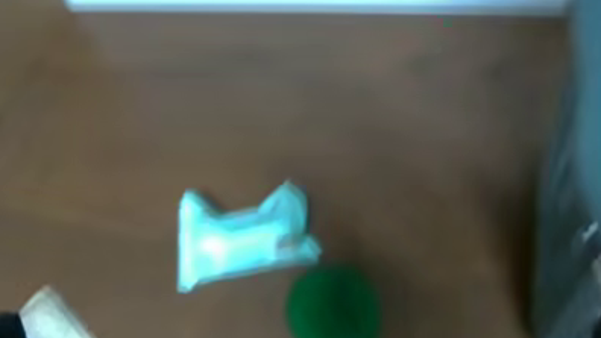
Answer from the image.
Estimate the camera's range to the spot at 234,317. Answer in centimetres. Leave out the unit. 43.7
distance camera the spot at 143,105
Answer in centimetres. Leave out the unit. 59.8
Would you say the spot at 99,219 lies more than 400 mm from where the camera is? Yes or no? yes
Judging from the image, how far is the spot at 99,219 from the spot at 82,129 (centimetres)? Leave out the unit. 13.7
